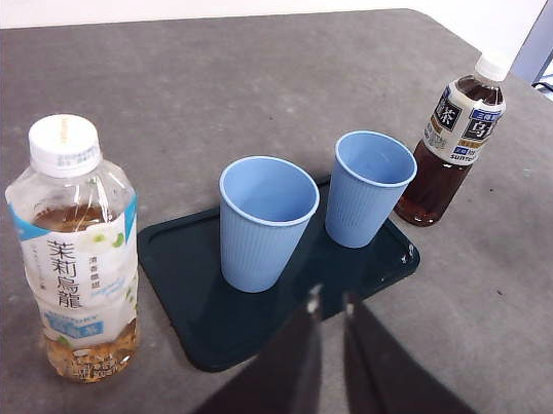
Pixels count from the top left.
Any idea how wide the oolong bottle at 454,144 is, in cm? Roughly 6.1 centimeters.
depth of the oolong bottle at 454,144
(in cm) Roughly 46.6 centimeters.
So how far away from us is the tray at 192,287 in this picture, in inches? Roughly 16.7 inches.
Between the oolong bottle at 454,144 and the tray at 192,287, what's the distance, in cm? Roughly 28.6 centimeters.
